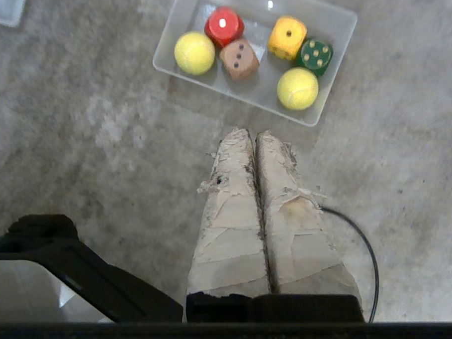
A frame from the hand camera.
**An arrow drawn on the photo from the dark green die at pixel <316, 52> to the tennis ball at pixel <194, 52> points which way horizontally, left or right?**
left

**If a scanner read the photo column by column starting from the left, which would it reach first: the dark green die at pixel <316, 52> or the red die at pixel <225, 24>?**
the red die

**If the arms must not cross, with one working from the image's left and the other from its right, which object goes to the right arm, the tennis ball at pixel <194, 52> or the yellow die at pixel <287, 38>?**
the yellow die

